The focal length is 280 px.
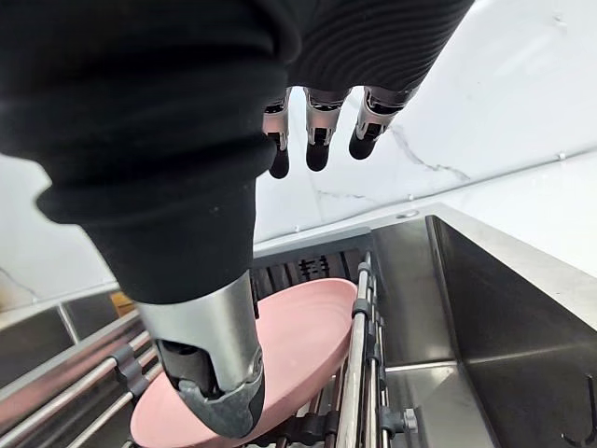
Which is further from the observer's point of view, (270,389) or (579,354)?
(270,389)

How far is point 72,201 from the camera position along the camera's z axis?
0.047 metres

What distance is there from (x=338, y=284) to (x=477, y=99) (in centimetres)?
39.3

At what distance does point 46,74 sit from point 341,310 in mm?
239

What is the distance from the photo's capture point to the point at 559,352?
12.5 cm

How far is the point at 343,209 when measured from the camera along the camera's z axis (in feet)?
1.692

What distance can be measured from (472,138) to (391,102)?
1.376 ft

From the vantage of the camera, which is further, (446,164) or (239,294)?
(446,164)

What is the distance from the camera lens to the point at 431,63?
9.1cm

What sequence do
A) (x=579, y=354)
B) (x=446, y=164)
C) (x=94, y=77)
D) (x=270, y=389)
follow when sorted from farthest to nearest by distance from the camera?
(x=446, y=164) > (x=270, y=389) > (x=579, y=354) > (x=94, y=77)

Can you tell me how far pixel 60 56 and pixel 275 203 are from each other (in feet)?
1.670

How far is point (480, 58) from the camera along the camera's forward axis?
16.93 inches

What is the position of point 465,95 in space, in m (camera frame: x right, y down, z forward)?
(0.274, -0.216, 0.442)

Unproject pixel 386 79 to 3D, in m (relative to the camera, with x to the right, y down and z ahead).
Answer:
(0.029, -0.046, 0.084)

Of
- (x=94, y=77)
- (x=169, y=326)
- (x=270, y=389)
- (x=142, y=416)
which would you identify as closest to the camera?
(x=94, y=77)

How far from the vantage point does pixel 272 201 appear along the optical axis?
1.794 ft

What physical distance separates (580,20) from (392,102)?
0.529 m

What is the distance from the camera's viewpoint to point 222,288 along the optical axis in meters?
0.063

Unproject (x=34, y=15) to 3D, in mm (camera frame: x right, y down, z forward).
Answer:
(-32, -27, 34)

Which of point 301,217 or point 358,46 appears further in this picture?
point 301,217

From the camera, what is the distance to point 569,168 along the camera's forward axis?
0.419 m

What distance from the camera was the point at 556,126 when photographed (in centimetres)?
41.7
